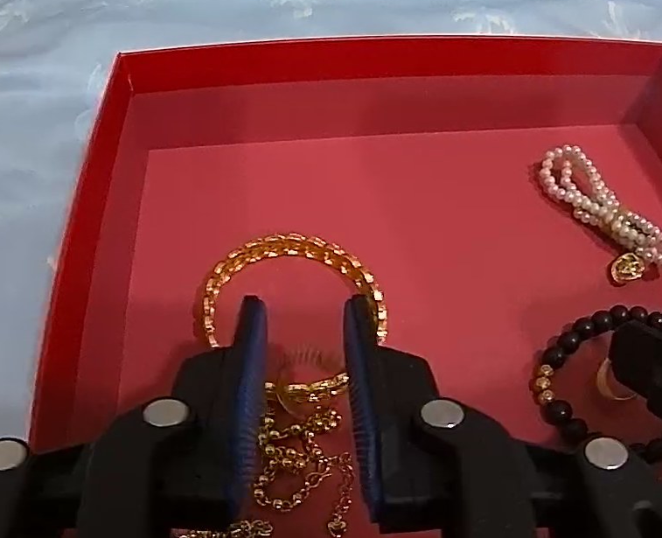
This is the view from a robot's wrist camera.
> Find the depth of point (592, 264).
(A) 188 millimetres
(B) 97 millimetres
A
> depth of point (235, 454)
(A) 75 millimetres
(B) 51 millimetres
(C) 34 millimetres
A
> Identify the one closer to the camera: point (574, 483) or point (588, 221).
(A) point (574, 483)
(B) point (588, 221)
A
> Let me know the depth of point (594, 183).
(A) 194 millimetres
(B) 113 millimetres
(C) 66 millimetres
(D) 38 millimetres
A
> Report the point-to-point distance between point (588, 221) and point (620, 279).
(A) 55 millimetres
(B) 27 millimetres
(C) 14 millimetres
B
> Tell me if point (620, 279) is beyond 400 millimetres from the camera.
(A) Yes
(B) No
B
